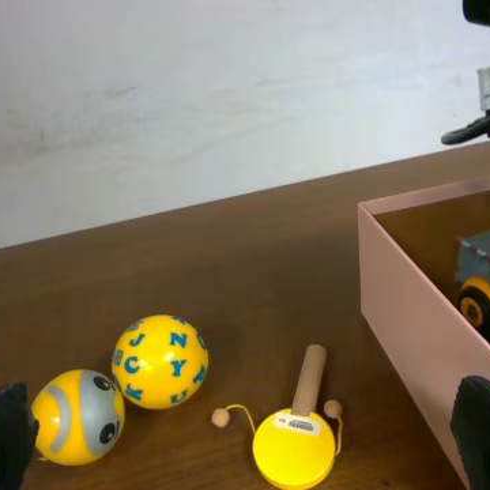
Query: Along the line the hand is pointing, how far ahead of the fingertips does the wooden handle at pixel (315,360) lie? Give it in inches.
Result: 6.9 inches
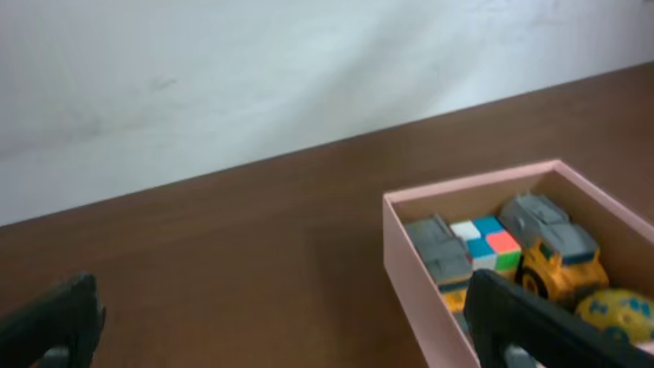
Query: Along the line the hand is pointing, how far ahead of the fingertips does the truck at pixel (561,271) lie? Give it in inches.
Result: 7.5 inches
